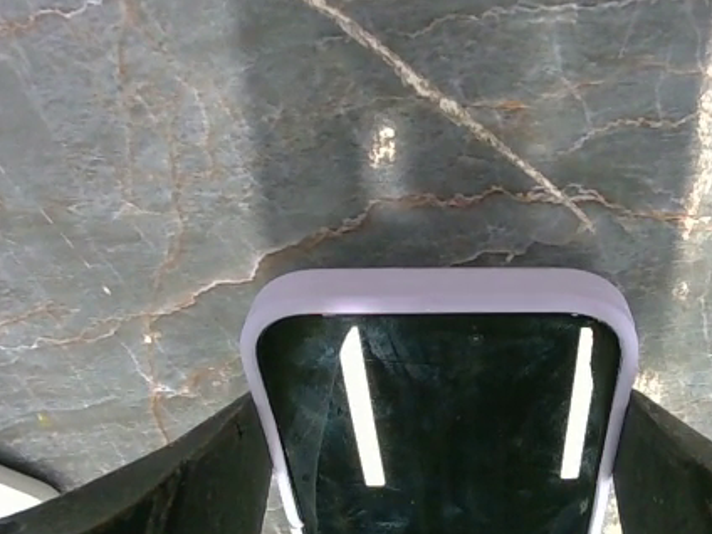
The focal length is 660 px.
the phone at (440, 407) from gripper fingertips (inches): 0.6
